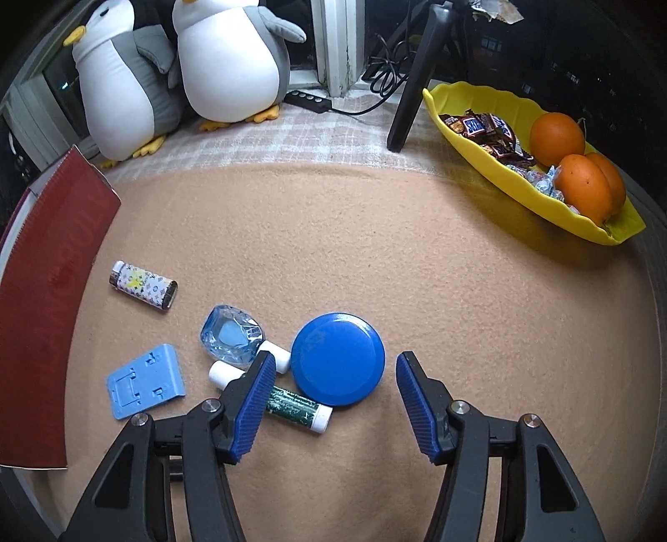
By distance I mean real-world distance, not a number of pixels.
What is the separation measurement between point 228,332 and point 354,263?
0.292ft

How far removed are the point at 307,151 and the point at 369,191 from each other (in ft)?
0.258

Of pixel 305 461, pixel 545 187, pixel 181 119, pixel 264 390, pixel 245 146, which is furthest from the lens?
pixel 181 119

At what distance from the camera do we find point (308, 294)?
0.521ft

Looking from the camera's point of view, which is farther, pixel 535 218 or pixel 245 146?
pixel 245 146

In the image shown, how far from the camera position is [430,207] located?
182 mm

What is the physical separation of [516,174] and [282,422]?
0.700 ft

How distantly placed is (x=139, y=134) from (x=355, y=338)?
368mm

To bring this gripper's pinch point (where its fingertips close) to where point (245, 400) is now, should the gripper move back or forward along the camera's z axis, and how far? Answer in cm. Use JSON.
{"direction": "back", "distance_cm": 4.9}

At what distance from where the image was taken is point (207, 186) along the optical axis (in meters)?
0.204

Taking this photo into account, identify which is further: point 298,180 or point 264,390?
point 298,180

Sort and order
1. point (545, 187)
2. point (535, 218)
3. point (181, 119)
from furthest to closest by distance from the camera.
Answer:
point (181, 119) > point (535, 218) > point (545, 187)

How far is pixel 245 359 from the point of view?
0.136m

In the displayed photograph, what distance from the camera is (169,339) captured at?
0.150m

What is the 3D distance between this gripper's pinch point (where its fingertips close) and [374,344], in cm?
2.2

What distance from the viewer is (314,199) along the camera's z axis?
18.8 centimetres

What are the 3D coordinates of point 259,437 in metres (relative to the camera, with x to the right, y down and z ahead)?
(-0.043, 0.085, 0.126)

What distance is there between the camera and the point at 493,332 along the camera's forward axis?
0.143 meters

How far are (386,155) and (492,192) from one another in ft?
0.340

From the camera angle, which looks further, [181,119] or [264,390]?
[181,119]

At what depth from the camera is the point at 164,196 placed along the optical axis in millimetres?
206

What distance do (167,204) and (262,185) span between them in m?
0.101

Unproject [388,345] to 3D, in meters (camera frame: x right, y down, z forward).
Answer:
(0.031, 0.032, 0.145)

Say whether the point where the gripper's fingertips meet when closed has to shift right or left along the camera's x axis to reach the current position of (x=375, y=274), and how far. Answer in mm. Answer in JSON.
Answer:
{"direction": "right", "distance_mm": 25}

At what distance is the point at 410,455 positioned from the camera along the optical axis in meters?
0.119

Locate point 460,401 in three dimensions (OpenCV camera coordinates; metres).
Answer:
(0.044, 0.039, 0.076)

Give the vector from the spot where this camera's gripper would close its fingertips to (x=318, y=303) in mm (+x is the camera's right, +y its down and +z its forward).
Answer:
(-11, -28, 27)
